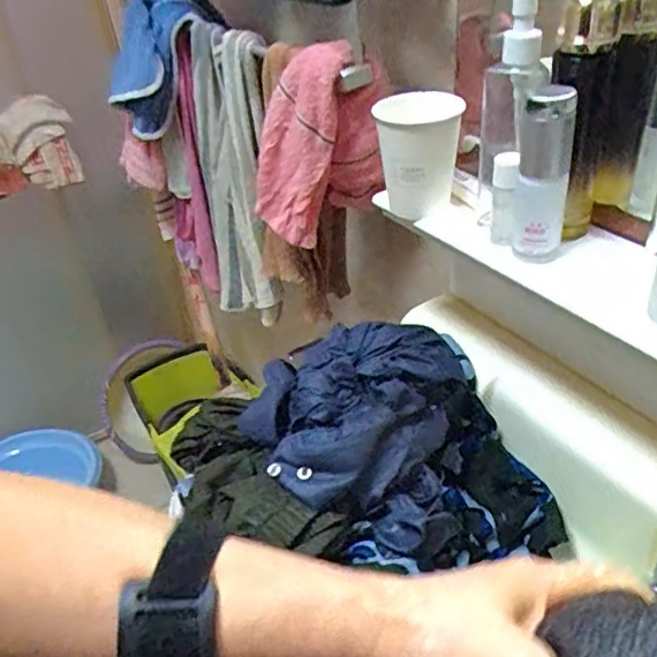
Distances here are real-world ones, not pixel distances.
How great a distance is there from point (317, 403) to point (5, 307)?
1.43m

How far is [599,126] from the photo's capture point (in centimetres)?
48.8

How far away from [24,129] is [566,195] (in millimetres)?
1297

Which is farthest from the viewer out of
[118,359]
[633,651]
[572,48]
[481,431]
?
[118,359]

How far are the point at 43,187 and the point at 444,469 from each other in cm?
127.3

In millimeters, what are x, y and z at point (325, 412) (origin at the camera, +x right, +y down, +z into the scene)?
(-2, 70, 543)

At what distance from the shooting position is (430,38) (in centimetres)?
65.0

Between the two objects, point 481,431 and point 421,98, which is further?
point 481,431

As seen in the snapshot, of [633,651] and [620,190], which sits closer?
[633,651]

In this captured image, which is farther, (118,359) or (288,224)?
(118,359)

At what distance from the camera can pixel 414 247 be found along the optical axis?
82.2 cm

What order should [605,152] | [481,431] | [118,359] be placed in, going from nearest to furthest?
[605,152] < [481,431] < [118,359]

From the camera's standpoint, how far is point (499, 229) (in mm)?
531

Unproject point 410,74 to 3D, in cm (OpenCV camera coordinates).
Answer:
(8.7, -26.9, 68.3)

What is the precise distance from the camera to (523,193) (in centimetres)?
49.0

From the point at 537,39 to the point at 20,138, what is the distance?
1286 mm

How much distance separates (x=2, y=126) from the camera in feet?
4.60

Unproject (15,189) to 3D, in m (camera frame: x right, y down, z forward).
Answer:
(-0.688, -0.306, 1.422)

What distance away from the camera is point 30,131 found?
1.43 m

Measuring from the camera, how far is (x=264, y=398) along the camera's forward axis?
0.65 metres

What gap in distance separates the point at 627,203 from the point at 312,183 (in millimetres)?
296

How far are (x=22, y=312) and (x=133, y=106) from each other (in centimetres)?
98.7

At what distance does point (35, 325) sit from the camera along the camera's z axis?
175.3 centimetres
